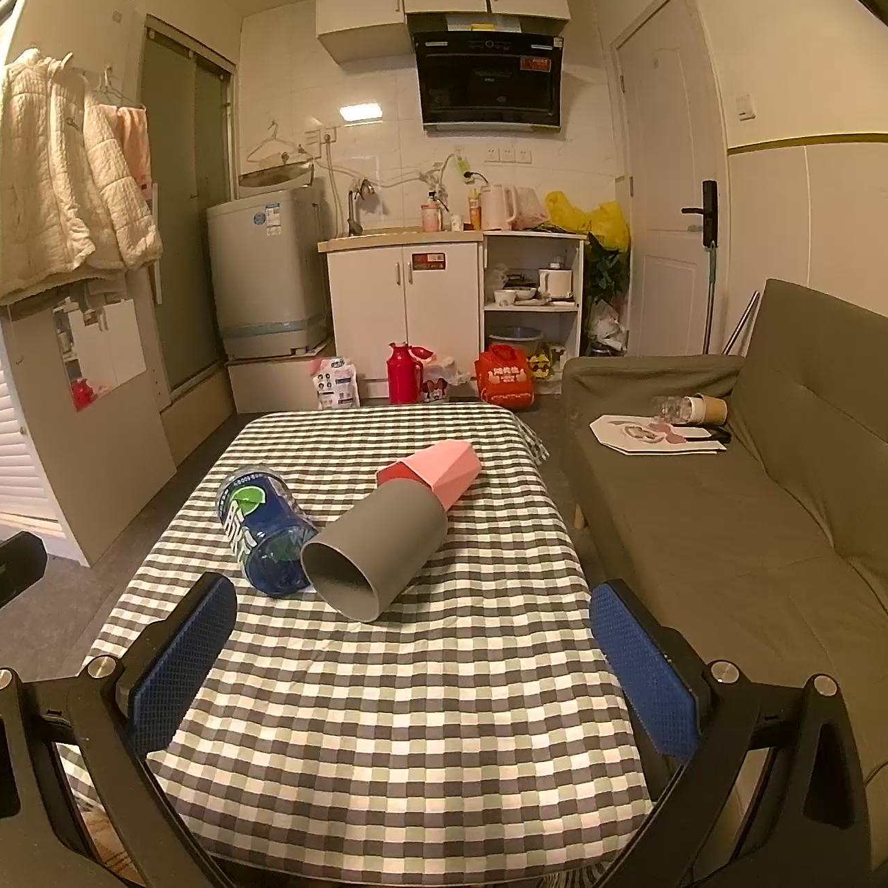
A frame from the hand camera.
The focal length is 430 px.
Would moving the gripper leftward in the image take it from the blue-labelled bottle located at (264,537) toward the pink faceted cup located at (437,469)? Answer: no
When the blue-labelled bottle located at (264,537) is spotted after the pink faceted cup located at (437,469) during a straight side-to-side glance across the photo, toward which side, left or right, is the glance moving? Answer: left
